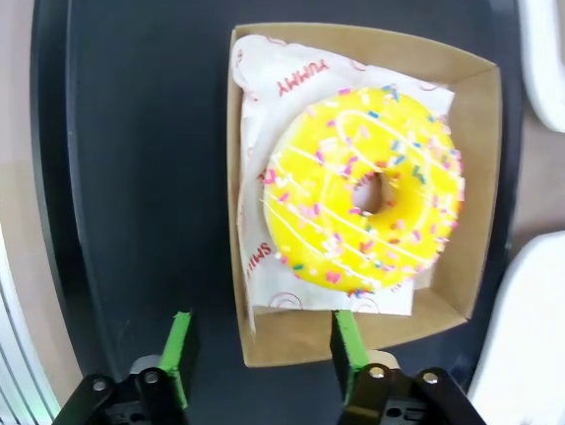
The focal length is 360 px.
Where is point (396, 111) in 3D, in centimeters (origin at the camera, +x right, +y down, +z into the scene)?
(4.6, -4.0, 13.4)

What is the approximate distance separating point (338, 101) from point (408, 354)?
179 millimetres

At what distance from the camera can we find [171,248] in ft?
0.551

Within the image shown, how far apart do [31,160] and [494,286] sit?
0.958ft

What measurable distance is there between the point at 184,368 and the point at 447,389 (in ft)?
0.272

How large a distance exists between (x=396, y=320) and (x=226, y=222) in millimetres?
103

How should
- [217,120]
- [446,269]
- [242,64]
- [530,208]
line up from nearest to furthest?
[242,64] < [217,120] < [446,269] < [530,208]

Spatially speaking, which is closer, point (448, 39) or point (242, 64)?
point (242, 64)

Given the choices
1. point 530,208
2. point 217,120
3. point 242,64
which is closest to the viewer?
point 242,64

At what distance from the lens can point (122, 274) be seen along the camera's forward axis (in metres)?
0.165

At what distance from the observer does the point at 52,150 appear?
0.139 m

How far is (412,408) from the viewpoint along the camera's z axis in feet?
0.285

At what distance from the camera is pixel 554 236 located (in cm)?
20.9

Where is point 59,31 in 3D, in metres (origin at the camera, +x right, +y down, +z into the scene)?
(-0.104, -0.084, 0.127)

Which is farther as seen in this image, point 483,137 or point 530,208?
point 530,208

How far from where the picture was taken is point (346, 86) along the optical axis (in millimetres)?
148

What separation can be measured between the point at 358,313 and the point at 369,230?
0.197 feet

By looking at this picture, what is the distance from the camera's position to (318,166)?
0.134 meters

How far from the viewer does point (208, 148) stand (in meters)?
0.161

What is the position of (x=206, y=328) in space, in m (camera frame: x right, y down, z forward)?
(-0.041, 0.063, 0.182)

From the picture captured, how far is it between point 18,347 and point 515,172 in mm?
469

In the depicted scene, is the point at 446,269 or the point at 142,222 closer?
the point at 142,222

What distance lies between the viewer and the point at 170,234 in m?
0.166
